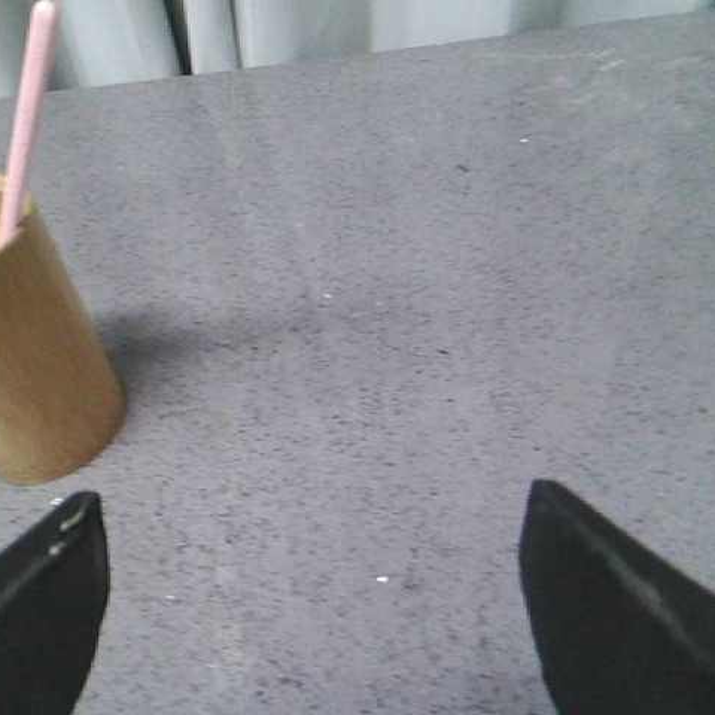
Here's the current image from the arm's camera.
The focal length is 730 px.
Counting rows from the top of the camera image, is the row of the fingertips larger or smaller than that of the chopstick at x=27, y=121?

larger

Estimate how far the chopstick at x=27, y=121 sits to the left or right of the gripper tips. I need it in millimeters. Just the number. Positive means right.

-104

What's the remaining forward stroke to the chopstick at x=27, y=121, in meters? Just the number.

0.170

